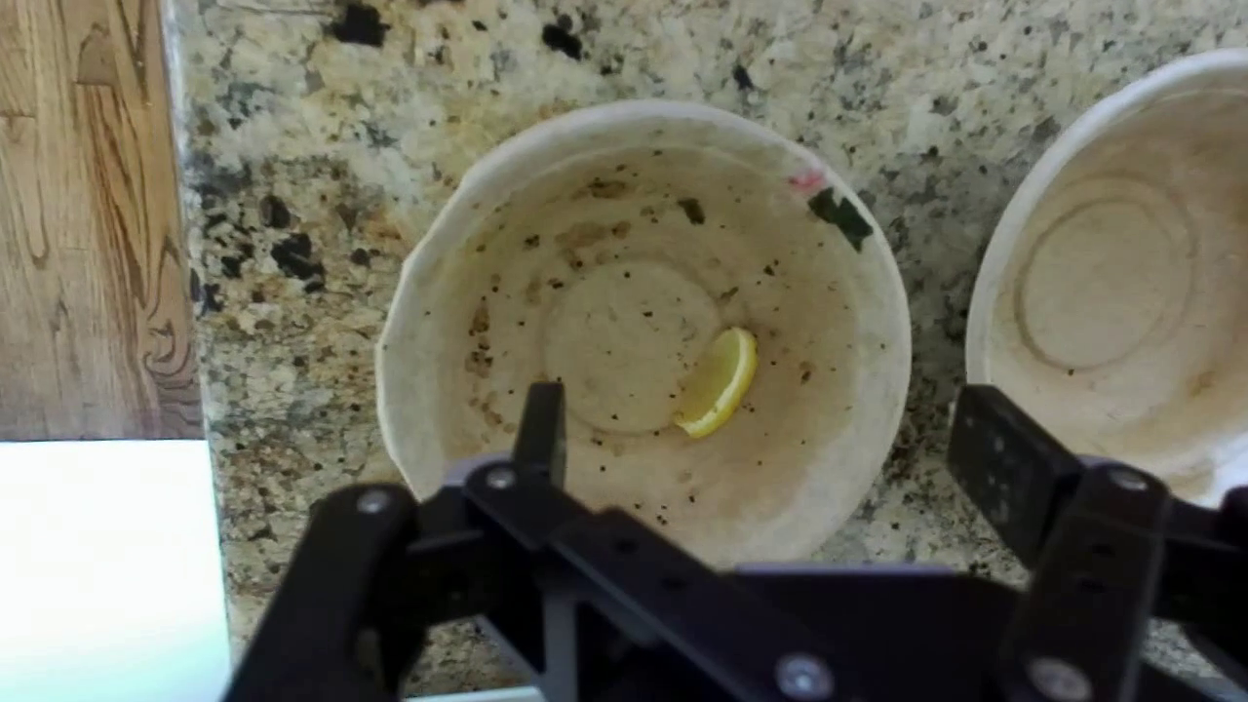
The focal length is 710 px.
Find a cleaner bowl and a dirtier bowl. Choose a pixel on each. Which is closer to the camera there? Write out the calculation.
Cleaner bowl: at (1111, 283), depth: about 35.6 cm
Dirtier bowl: at (615, 331), depth: about 32.3 cm
Compare the depths: 32.3 < 35.6
Closer: dirtier bowl
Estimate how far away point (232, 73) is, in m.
0.28
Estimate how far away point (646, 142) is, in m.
0.26
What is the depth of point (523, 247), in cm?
29.9
